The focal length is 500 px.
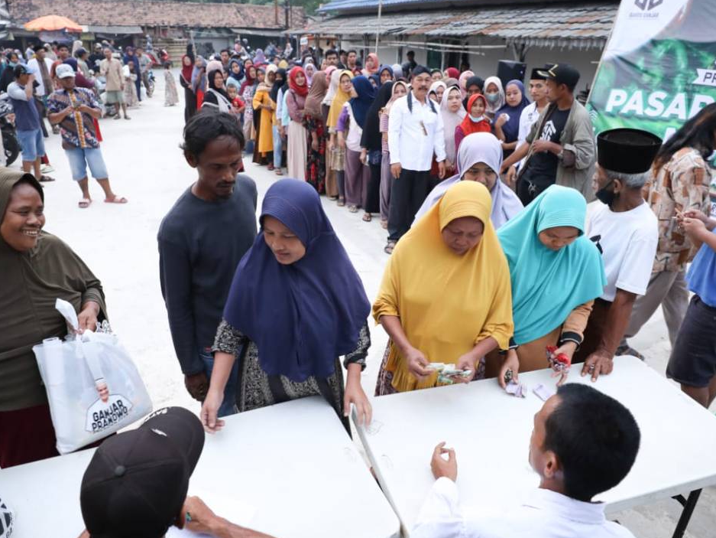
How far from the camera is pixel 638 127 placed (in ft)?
19.8

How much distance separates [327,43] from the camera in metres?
19.5

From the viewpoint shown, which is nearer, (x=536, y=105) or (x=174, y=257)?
(x=174, y=257)

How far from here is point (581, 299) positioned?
223 centimetres

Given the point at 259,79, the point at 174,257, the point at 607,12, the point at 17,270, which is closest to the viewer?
the point at 17,270

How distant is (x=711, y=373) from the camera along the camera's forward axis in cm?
273

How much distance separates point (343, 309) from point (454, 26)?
9.52 meters

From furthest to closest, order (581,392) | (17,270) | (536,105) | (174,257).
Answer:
(536,105) → (174,257) → (17,270) → (581,392)

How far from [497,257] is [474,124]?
387 centimetres

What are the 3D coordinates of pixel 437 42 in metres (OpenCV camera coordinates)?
(1.78, -5.09, 11.22)

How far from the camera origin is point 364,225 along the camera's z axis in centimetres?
644

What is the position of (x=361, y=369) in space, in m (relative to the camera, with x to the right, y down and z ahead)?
(0.01, 0.39, 1.96)

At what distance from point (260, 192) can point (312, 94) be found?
63.7 inches

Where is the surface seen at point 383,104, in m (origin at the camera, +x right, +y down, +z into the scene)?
(0.30, -1.98, 6.02)

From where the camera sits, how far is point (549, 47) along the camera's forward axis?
322 inches

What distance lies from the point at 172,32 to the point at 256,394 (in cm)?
3527

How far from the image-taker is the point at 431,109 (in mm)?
5345

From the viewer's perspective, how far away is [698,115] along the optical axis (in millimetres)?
2956

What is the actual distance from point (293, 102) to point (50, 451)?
6.15 meters

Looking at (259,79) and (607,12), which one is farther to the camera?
(259,79)

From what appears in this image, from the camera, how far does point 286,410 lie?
1.89 metres

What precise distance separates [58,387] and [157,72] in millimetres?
29051

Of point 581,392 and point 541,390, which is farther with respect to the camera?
point 541,390
